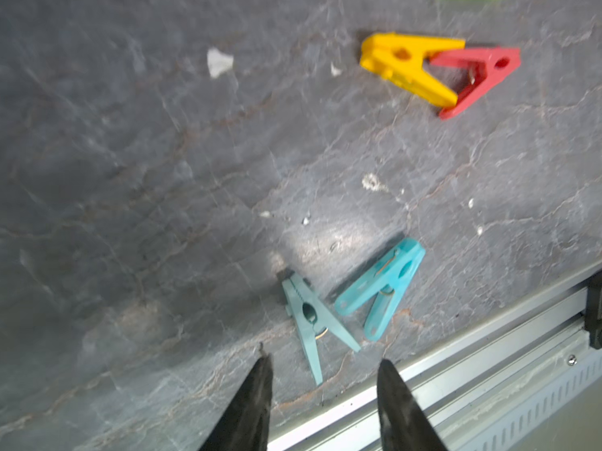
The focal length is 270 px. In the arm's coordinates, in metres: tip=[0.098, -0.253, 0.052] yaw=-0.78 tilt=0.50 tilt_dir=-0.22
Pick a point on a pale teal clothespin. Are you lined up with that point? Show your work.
Pale teal clothespin: pixel (312, 313)
Spot straight below the gripper: (293, 321)
Offset right in the picture ≈ 0.011 m
Offset up in the picture ≈ 0.001 m
Picture right, in the arm's axes = (cos(yaw), sin(yaw)) = (cos(-0.78), sin(-0.78)) = (0.711, -0.703)
Picture up, in the arm's axes = (-sin(yaw), cos(yaw)) = (0.703, 0.711)
Move = offset right × picture right + offset up × picture up = 0.011 × (0.711, -0.703) + 0.001 × (0.703, 0.711) = (0.009, -0.007) m
New position = tip + move = (0.098, -0.253) + (0.009, -0.007) = (0.107, -0.260) m
Distance to move = √(0.009² + (-0.007)²) = 0.011 m
Lined up (within 0.02 m)? 0.011 < 0.02, so yes
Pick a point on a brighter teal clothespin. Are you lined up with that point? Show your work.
Brighter teal clothespin: pixel (385, 279)
Spot straight below the gripper: (293, 321)
Offset right in the picture ≈ 0.050 m
Offset up in the picture ≈ 0.011 m
Picture right, in the arm's axes = (cos(yaw), sin(yaw)) = (cos(-0.78), sin(-0.78)) = (0.711, -0.703)
Picture up, in the arm's axes = (-sin(yaw), cos(yaw)) = (0.703, 0.711)
Move = offset right × picture right + offset up × picture up = 0.050 × (0.711, -0.703) + 0.011 × (0.703, 0.711) = (0.043, -0.027) m
New position = tip + move = (0.098, -0.253) + (0.043, -0.027) = (0.141, -0.280) m
Distance to move = √(0.043² + (-0.027)²) = 0.051 m
Lined up (within 0.02 m)? 0.051 ≥ 0.02, so no
